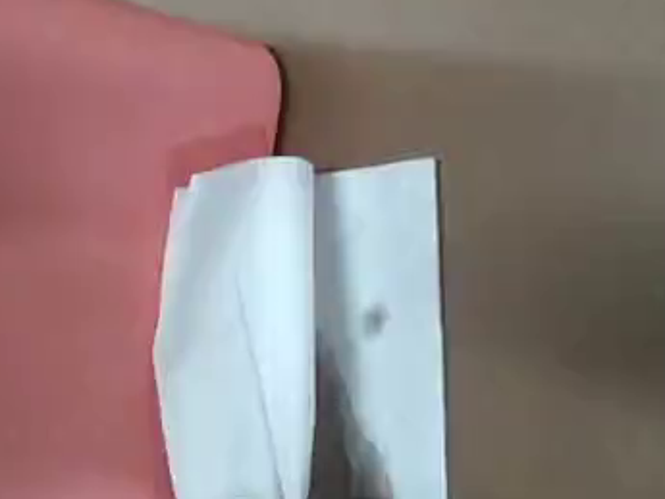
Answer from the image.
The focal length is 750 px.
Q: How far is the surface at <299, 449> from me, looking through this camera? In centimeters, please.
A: 15.2
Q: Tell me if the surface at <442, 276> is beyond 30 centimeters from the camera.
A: nope
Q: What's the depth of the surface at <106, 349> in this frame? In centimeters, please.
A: 16.5
